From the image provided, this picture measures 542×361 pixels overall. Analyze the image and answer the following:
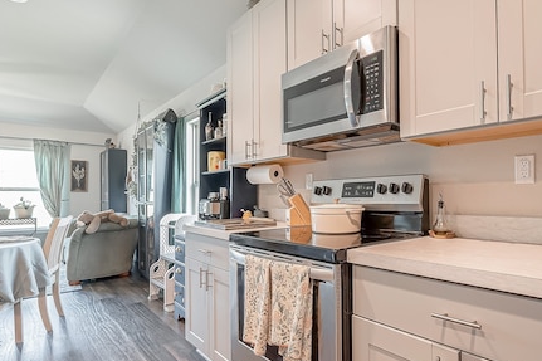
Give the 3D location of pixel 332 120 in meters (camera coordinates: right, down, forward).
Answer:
(0.31, -0.30, 1.66)

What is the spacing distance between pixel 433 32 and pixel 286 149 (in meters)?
1.04

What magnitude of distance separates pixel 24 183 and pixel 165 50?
5.25m

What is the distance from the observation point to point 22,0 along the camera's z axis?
3.00 metres

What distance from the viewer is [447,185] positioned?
1.52 meters

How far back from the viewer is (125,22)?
334 centimetres

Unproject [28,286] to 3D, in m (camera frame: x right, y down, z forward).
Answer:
(-1.86, 0.81, 3.01)

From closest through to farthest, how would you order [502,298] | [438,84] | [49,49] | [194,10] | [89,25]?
[502,298], [438,84], [194,10], [89,25], [49,49]

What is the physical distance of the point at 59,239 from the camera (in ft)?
11.2

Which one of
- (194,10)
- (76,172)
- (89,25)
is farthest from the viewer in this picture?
(76,172)

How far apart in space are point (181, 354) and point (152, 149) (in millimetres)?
2815

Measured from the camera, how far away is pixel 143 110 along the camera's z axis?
5903 mm

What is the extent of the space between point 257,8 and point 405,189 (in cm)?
155

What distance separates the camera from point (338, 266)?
124 centimetres

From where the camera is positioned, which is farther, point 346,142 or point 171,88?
point 171,88

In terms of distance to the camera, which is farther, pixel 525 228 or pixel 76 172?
pixel 76 172

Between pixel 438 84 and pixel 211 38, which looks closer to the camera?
pixel 438 84

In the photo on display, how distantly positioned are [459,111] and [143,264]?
4.69 m

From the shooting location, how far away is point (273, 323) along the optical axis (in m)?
1.48

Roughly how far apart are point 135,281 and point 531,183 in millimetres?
4864

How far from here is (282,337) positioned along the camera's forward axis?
1442 mm

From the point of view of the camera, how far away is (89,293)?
14.5 ft

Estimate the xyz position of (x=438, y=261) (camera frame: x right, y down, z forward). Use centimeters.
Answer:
(51, 24, 99)
